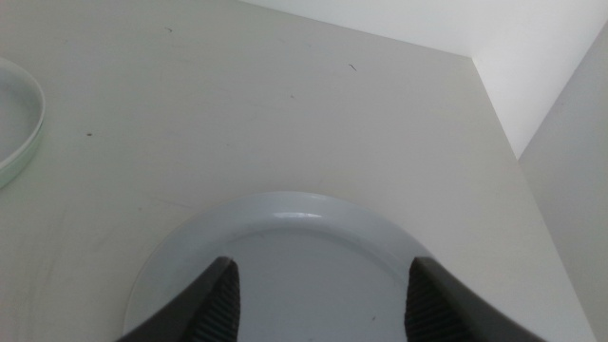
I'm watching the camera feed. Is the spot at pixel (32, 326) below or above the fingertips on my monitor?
Below.
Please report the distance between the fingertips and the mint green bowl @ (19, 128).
Approximately 30.3 cm.
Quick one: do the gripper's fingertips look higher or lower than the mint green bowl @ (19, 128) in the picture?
Lower.
